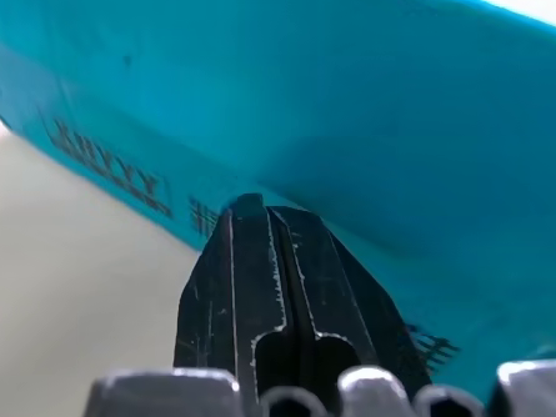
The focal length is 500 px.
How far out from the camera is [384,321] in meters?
0.066

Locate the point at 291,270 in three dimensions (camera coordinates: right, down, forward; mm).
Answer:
(2, 9, 72)

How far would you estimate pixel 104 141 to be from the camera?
0.135 meters

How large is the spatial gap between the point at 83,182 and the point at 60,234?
0.023 metres

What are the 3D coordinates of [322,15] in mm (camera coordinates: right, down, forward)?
(6, -26, 68)

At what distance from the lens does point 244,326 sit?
0.061m

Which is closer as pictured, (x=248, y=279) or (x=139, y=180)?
(x=248, y=279)

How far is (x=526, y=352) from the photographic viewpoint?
0.291ft

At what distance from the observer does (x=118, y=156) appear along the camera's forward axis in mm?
138

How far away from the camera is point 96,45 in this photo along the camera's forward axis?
0.313 feet

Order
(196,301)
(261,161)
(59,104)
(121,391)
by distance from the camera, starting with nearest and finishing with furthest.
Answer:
(121,391)
(196,301)
(261,161)
(59,104)

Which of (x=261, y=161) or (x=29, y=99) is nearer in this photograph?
(x=261, y=161)

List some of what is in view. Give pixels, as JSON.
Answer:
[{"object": "blue wall", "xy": [361, 84]}]

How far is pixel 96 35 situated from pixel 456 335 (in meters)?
0.090

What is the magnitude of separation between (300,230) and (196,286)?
0.020 metres

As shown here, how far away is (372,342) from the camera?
0.063 m

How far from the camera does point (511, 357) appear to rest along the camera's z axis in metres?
0.092

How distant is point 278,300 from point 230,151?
39mm
